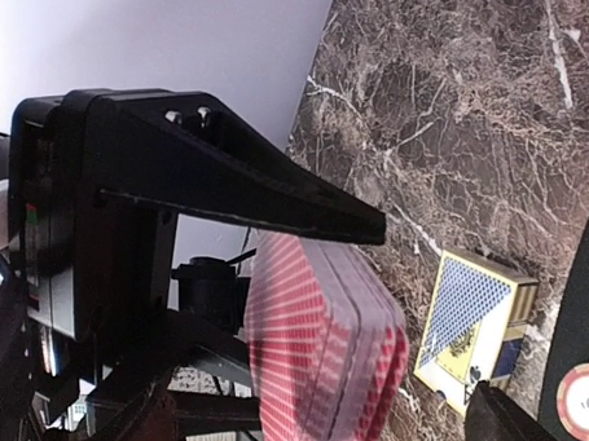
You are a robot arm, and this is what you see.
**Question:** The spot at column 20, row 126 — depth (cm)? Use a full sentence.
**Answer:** Relative to the camera, the spot at column 20, row 126 sits at a depth of 9.9 cm.

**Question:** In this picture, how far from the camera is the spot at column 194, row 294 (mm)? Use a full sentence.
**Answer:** Seen from the camera, the spot at column 194, row 294 lies at a depth of 463 mm.

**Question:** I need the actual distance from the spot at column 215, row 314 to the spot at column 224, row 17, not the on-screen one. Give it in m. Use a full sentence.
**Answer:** Between the spot at column 215, row 314 and the spot at column 224, row 17, the distance is 0.361 m.

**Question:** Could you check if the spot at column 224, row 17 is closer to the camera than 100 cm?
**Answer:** yes

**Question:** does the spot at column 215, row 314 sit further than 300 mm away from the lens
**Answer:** yes

